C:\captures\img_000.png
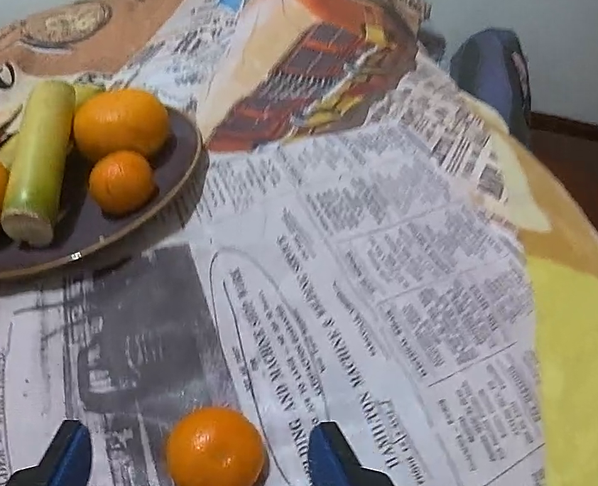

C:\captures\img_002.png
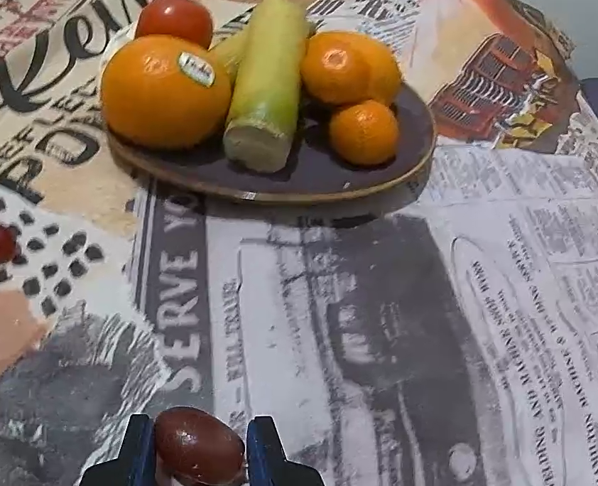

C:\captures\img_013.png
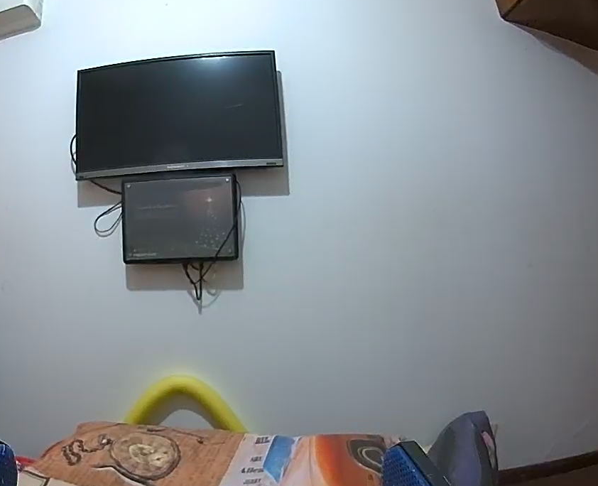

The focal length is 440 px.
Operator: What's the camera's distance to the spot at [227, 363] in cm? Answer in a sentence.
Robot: It's about 149.0 cm away.
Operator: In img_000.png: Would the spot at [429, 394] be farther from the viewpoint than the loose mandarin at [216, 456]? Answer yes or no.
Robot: yes
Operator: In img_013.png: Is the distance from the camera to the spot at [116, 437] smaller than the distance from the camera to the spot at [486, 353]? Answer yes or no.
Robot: yes
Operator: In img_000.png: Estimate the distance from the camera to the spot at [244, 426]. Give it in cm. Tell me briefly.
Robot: 13.5 cm, roughly.
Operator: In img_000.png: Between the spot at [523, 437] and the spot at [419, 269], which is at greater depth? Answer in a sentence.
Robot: The spot at [419, 269] is further.
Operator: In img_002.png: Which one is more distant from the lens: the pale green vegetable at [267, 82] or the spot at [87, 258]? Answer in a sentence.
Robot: The pale green vegetable at [267, 82] is the more distant one.
